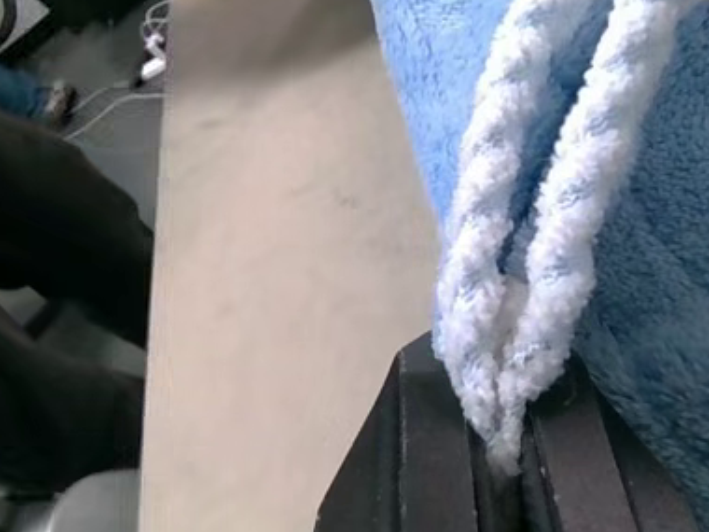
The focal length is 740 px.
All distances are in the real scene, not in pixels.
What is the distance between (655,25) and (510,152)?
1.8 cm

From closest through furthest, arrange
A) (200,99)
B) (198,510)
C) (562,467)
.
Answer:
(562,467), (198,510), (200,99)

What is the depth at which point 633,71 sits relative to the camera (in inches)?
2.72

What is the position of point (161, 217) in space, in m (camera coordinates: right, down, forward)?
(-0.066, -0.017, 0.258)

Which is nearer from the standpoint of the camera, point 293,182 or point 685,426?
point 685,426

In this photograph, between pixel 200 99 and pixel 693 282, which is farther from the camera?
pixel 200 99

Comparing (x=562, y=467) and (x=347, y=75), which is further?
(x=347, y=75)

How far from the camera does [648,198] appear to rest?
89 mm

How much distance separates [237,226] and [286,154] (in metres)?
0.028

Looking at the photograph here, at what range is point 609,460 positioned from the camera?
6.4 centimetres

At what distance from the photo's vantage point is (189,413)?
0.674ft

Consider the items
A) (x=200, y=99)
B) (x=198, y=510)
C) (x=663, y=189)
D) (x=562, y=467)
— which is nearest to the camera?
(x=562, y=467)

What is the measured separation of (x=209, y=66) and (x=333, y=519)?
250 mm

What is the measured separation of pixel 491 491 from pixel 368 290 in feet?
0.417

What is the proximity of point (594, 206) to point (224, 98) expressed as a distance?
221 mm

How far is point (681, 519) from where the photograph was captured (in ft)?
0.198

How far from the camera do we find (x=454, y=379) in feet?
0.225

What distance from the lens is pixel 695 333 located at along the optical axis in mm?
81

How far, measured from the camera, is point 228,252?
0.759ft

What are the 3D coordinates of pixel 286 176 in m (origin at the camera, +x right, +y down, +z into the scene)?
(-0.021, -0.028, 0.234)

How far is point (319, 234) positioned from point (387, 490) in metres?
0.154

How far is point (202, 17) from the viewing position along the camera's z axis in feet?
0.998

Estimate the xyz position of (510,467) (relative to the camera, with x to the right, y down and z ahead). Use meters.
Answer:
(0.014, 0.019, 0.067)
